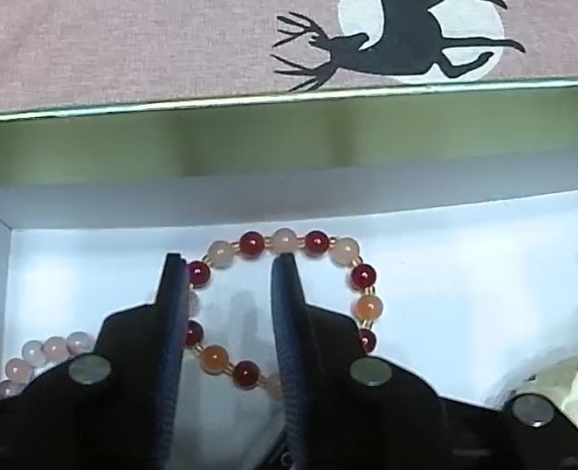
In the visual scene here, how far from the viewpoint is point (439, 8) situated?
20.8 centimetres

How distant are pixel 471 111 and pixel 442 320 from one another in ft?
0.24

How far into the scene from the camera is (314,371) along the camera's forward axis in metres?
0.09

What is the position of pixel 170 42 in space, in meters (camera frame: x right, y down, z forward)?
(-0.046, -0.074, 0.195)

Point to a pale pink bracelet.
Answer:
(44, 357)

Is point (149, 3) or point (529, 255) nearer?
point (529, 255)

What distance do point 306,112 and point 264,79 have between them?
0.294ft

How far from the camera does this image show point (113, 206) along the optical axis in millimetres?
148

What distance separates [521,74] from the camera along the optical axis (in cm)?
20.0

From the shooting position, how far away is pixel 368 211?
0.17 meters

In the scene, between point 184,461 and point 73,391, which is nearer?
point 73,391

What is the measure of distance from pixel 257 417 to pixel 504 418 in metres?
0.09

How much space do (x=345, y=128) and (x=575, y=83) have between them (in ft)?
0.19

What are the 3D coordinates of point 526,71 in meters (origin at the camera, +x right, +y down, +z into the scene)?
(0.100, -0.063, 0.200)

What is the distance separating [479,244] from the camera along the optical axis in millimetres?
172

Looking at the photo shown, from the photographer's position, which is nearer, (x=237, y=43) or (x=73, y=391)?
(x=73, y=391)

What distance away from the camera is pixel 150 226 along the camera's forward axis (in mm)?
166

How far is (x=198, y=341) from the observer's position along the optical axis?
158mm
